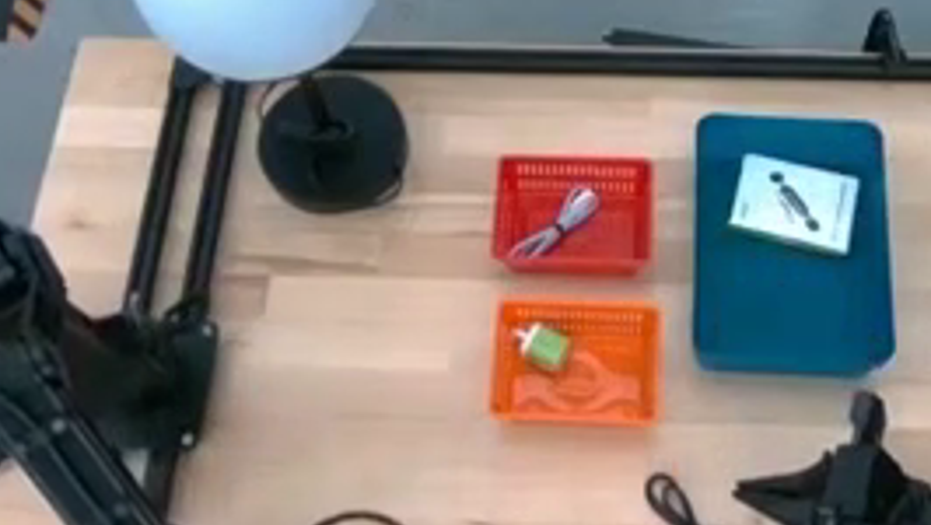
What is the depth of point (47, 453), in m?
0.65
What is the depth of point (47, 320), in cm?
67.6
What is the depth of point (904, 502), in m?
0.80
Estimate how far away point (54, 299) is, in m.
0.69
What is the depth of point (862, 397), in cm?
85.8
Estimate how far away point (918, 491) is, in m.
0.81
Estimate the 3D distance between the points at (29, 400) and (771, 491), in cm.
52.1
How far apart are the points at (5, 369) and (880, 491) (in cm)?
56.0
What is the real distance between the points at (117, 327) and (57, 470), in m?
0.28
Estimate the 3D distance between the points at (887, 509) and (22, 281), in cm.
58.5
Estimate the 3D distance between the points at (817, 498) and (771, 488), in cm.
3.6
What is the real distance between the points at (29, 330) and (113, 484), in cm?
10.3
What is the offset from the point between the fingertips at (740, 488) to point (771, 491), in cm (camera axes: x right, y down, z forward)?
2.3, 0.0, -1.1
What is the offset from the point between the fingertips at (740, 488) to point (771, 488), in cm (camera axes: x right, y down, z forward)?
2.2, -0.4, -1.7
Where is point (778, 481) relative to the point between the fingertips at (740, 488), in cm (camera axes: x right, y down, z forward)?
2.8, -0.9, -1.6
